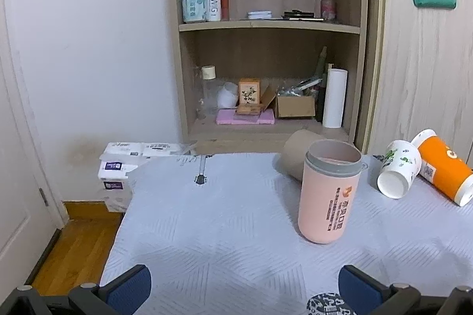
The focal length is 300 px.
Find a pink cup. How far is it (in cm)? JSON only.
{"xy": [329, 192], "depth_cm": 29.1}
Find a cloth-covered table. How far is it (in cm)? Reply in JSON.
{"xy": [222, 243], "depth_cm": 34.7}
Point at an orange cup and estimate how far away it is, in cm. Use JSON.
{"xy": [447, 171], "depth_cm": 39.9}
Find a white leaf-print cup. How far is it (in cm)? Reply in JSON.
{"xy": [397, 171], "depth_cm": 38.9}
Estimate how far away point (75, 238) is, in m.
1.34
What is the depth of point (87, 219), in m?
1.46
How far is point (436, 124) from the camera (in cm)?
67.8
